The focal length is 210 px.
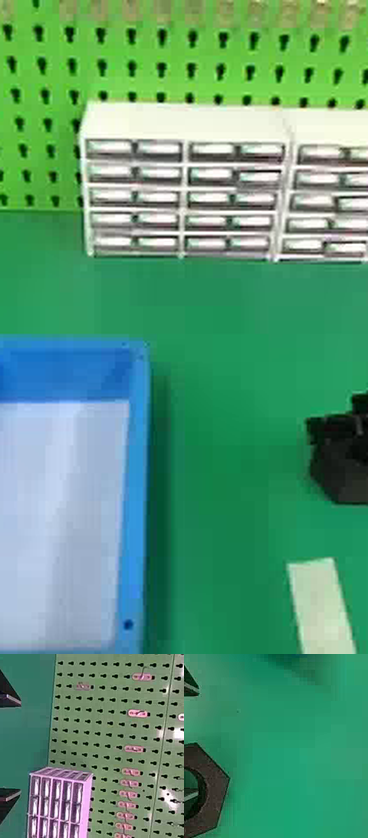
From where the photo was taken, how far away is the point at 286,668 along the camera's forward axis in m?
0.328

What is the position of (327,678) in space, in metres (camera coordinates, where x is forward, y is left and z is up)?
(0.371, -0.092, 0.122)

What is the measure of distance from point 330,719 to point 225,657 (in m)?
0.195

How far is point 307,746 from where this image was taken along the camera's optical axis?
1.095ft

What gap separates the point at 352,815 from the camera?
36.6cm

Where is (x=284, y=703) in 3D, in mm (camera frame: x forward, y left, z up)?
(320, -13, 65)

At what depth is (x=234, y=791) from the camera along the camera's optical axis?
0.270m

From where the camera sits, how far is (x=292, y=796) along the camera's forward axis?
0.310 metres

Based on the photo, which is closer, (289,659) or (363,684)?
(289,659)

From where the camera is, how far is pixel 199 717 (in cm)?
25.8

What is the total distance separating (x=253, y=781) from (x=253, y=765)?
0.021 metres

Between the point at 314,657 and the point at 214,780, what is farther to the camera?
the point at 314,657

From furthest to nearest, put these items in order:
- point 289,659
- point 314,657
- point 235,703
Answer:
point 314,657
point 289,659
point 235,703

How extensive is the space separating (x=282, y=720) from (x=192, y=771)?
0.493 feet

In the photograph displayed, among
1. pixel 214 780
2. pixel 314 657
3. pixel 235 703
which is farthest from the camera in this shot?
pixel 314 657

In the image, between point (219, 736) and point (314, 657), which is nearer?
point (219, 736)

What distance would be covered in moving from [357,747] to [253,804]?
0.226m

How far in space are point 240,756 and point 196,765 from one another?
0.259 feet

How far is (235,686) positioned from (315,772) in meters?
0.177

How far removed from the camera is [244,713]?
0.286 m

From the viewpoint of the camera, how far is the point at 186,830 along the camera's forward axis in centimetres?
19.5

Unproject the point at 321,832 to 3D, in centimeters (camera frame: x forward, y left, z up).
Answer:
(32.8, -7.2, -13.6)

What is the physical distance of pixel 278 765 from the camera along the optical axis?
30.4cm
